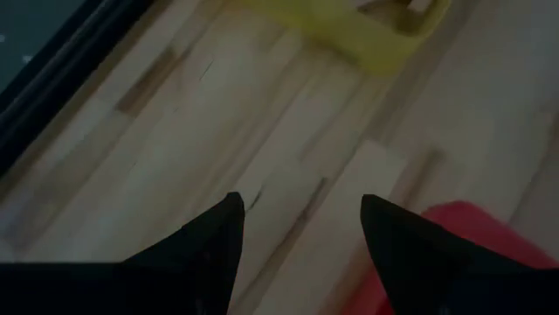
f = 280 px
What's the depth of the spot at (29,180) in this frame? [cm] ~25.1 cm
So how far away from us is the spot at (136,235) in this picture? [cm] ~23.8 cm
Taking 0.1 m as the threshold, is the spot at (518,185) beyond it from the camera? yes
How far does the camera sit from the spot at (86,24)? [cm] ~26.4 cm
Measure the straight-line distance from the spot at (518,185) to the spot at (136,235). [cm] ~32.6 cm
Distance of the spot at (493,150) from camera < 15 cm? no
